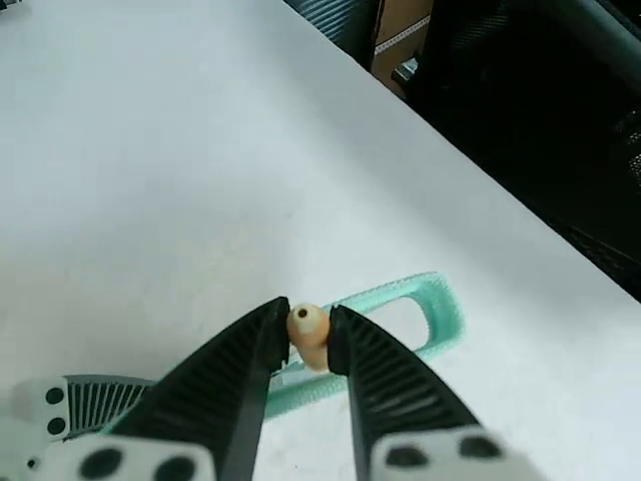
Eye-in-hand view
the spot at pixel column 207, row 64 depth estimate - 46 centimetres
Euclidean distance the spot at pixel column 386, row 417 to the small cream bead seen at column 304, row 333 - 5 centimetres
far object the small cream bead seen at column 304, row 333 vs the spot at pixel column 187, row 16 - the spot at pixel column 187, row 16
distance from camera to the spot at pixel column 115, row 173 - 39 centimetres
the spot at pixel column 72, row 144 depth estimate - 40 centimetres
closer one (the spot at pixel column 386, row 417, the spot at pixel column 391, row 136) - the spot at pixel column 386, row 417
d(the spot at pixel column 391, row 136, the spot at pixel column 72, row 144) - 29 centimetres
